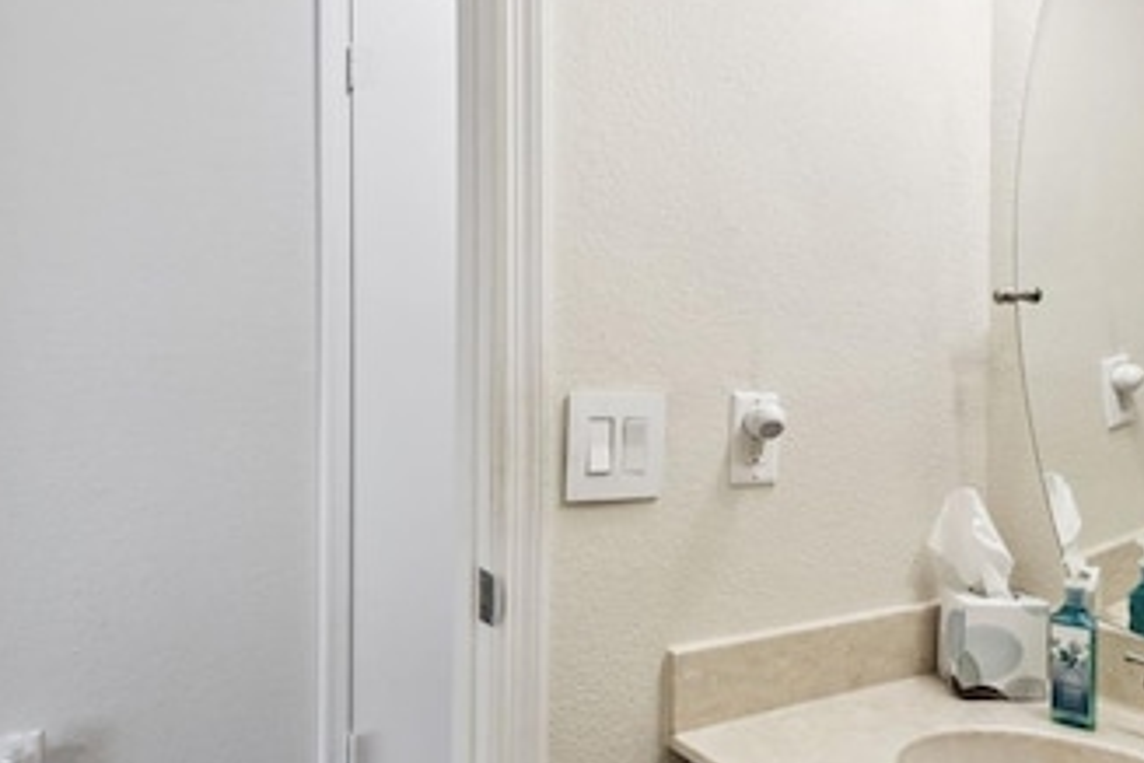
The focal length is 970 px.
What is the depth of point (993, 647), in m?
1.226
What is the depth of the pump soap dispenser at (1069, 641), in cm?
115.0
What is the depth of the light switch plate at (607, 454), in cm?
108.3
